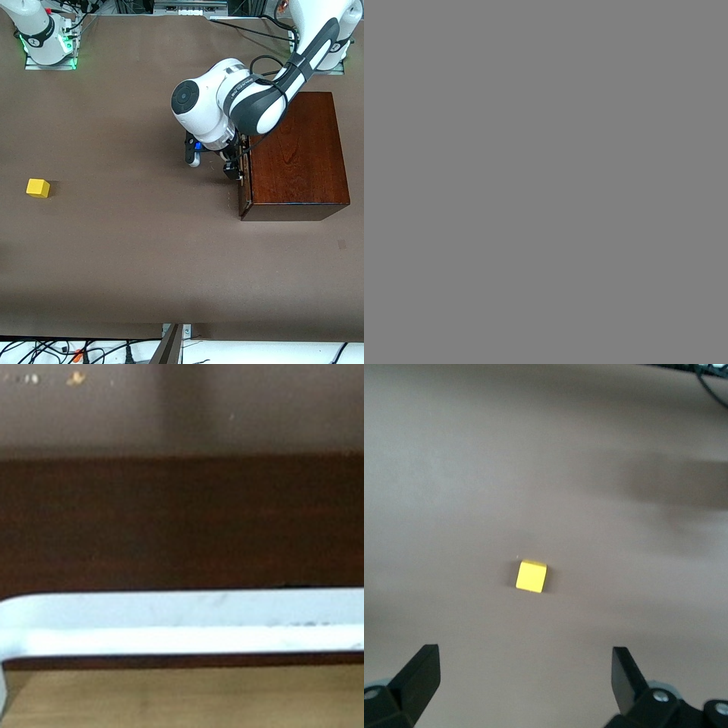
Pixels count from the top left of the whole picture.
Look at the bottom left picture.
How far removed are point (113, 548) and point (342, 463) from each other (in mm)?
103

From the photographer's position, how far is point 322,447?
297mm

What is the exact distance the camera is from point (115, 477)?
0.28m

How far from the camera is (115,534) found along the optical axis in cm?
25.2

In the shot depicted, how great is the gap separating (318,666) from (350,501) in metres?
0.09

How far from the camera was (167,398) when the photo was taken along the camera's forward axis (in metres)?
0.29

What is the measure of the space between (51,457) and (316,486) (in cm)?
11.3

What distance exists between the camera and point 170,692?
0.602ft

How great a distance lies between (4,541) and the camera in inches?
9.92

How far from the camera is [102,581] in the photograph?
0.23 m

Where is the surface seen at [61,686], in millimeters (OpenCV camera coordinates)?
(-30, 35, 187)

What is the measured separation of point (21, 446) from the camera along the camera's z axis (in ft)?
0.99

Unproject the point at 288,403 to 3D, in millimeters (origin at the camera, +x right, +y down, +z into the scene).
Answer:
(44, -58, 286)

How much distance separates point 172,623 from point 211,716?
3.1 cm

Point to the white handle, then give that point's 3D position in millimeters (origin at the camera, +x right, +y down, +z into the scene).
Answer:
(322,618), at (31, 16, 156)
